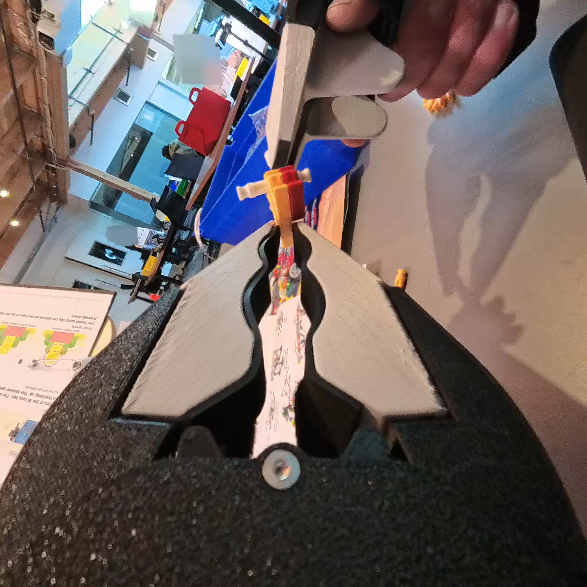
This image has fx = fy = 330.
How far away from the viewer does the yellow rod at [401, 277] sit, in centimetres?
23.1cm
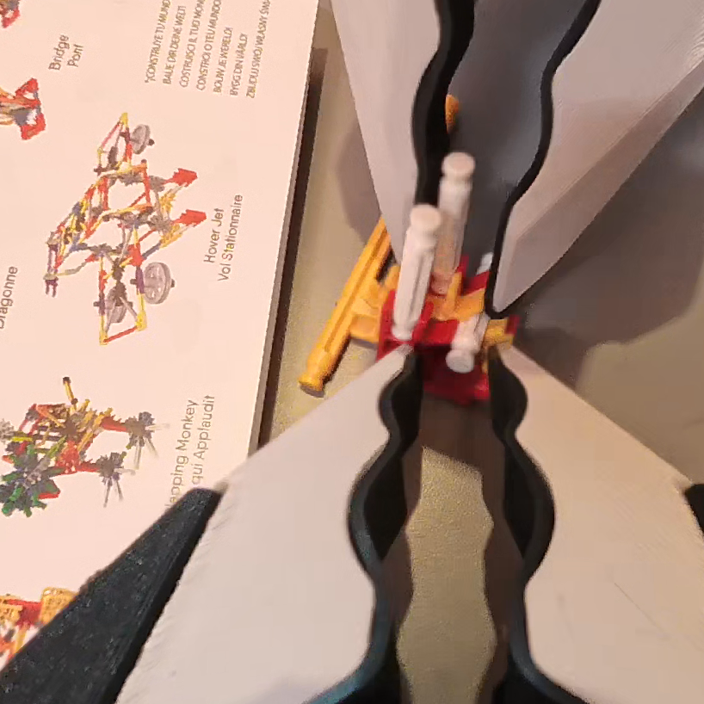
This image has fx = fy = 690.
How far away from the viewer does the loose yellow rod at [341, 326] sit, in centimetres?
16.9cm
